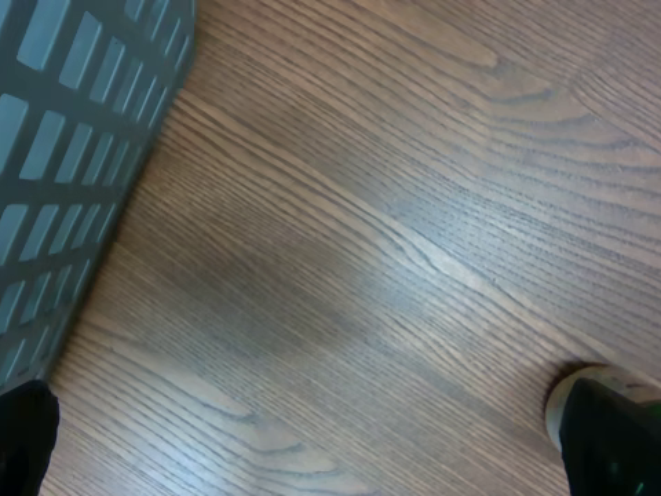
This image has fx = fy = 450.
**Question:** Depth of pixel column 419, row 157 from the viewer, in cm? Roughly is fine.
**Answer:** 29

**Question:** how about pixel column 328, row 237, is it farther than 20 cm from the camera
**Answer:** Yes

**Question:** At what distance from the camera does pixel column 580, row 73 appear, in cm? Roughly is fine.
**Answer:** 29

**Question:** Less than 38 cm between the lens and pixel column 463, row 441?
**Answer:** Yes

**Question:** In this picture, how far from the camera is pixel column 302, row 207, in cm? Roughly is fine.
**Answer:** 30

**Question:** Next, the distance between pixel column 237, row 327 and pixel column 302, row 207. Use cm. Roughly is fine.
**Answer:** 9

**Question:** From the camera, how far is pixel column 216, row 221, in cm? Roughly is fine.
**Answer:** 30

